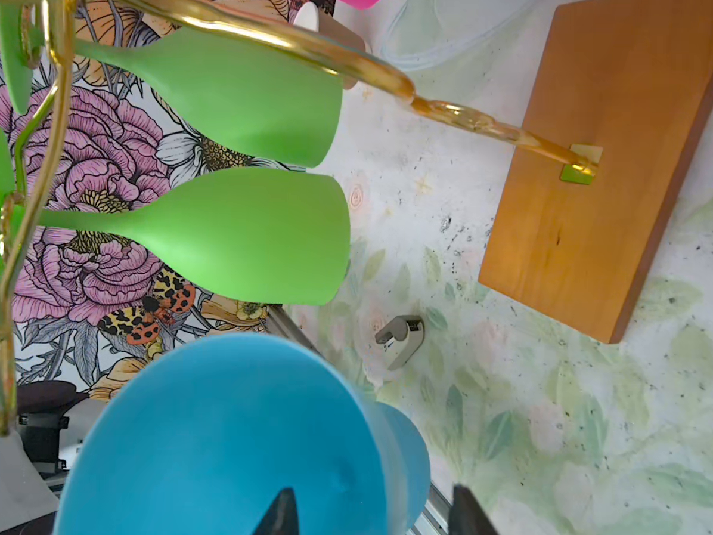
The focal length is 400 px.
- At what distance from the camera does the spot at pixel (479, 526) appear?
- 7.5cm
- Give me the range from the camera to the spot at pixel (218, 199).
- 22.2cm
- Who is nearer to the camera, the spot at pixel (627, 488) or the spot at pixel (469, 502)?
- the spot at pixel (469, 502)
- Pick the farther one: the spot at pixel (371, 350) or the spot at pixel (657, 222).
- the spot at pixel (371, 350)
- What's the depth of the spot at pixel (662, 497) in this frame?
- 24.7cm
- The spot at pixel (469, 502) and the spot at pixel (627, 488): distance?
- 26.2cm
